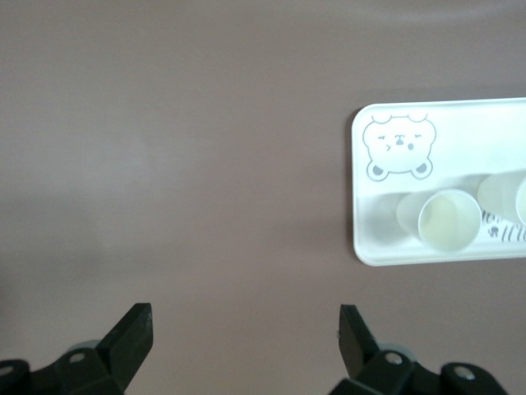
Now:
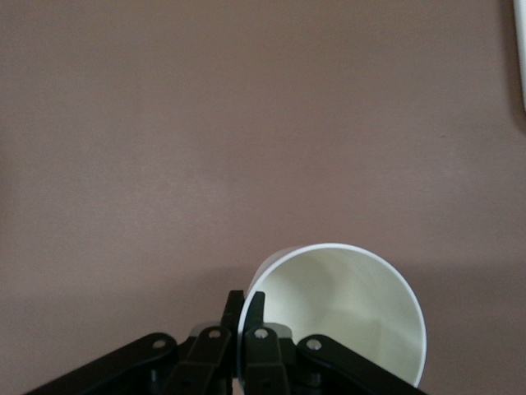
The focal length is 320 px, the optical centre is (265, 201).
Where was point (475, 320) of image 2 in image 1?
[316, 367]
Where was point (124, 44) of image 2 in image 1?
[81, 197]
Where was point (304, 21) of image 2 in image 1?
[211, 180]
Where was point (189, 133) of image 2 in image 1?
[135, 261]
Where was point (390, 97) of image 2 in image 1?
[270, 235]
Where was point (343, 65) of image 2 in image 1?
[238, 213]
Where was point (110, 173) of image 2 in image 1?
[84, 288]
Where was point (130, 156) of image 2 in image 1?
[96, 277]
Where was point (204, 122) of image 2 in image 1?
[145, 253]
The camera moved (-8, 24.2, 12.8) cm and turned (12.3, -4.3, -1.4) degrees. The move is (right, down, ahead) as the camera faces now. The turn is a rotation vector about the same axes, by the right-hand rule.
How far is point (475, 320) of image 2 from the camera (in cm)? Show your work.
Match in image 1: (316, 367)
Lens distortion: small
Corrected for the turn = (316, 367) rotated by (-12.3, 4.3, 1.4) degrees = (345, 473)
Disparity in y = 473 - 320 = 153 px
Pixels from centre = 473 - 201 = 272 px
Depth = (focal length * move down - pixels from centre * move ahead) / disparity = (320 * 24.2 - 272 * 12.8) / 153 = (7744 - 3481.6) / 153 = 4262.4 / 153 = 27.9 cm
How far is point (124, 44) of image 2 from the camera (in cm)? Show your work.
Match in image 1: (81, 197)
Lens distortion: small
Corrected for the turn = (81, 197) rotated by (-12.3, 4.3, 1.4) degrees = (108, 261)
Disparity in y = 261 - 44 = 217 px
Pixels from centre = 261 - 201 = 60 px
Depth = (focal length * move down - pixels from centre * move ahead) / disparity = (320 * 24.2 - 60 * 12.8) / 217 = (7744 - 768) / 217 = 6976 / 217 = 32.1 cm
